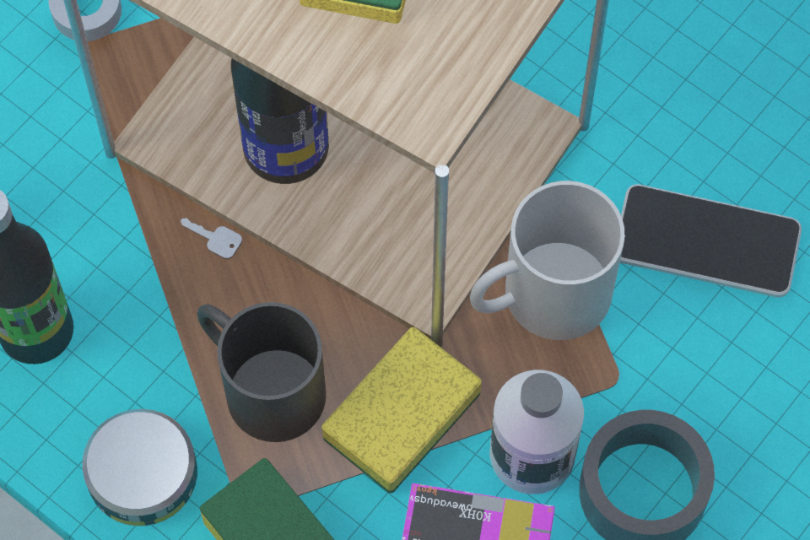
### Camera distance of the surface at (448, 495) in meters?
around 1.60 m

### From this vantage point, how far off is the mug near (269, 366) in meters?
around 1.81 m

### Tell me the distance from the viewpoint to the sponge near (402, 409). In meters, please.
around 1.77 m

